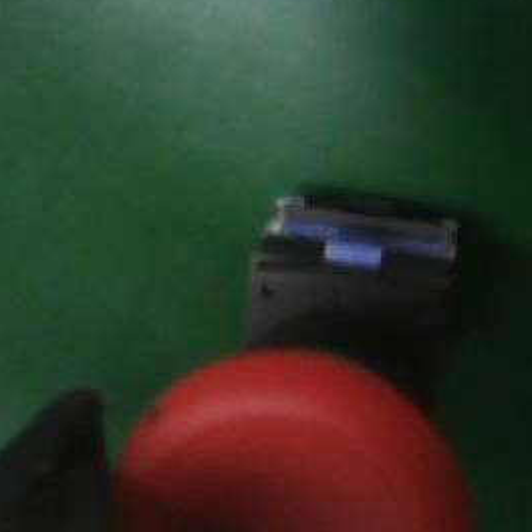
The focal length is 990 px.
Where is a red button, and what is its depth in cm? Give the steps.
Pixel: (293, 522)
Edges: (113, 522), (470, 522)
Apparent span = 470 - 113 = 357 px
True span: about 3.8 cm
Distance from the camera = focal length * true span / apparent span = 990 * 3.8 / 357 = 10.5 cm
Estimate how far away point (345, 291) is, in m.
0.133
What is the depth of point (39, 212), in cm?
17.8
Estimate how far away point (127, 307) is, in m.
0.180
